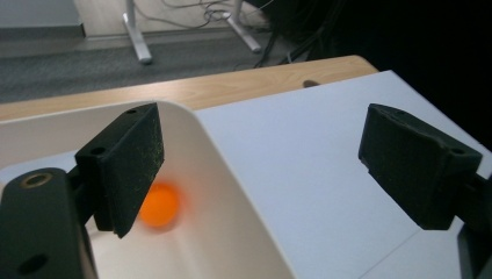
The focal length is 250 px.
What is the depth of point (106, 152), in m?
0.066
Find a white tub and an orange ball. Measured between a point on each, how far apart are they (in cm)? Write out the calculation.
White tub: pixel (232, 186), depth ~ 16.3 cm
Orange ball: pixel (159, 205), depth ~ 26.1 cm
Gap in the image plane ~ 8.9 cm
Depth gap = 26.1 - 16.3 = 9.8 cm
Straight-line distance = sqrt(gap in the image plane**2 + depth gap**2) = sqrt(8.9**2 + 9.8**2) = 13.2 cm
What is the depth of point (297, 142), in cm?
40.2
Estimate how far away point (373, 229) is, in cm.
33.2
